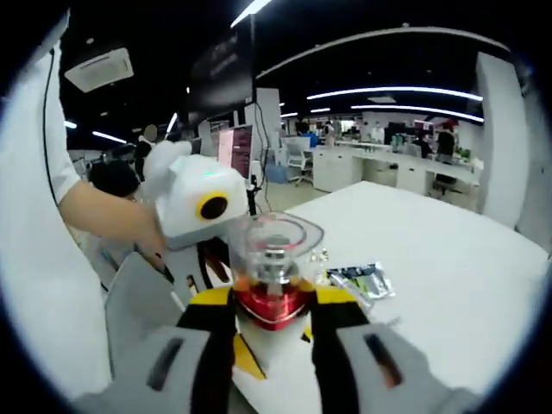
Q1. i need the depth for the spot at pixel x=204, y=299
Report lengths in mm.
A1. 82

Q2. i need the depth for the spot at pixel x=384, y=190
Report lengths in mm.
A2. 938

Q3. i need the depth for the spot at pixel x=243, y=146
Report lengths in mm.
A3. 671

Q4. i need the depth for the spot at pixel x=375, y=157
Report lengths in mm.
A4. 2190

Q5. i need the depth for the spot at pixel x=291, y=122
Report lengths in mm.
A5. 5110

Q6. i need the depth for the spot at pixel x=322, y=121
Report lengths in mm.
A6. 5000

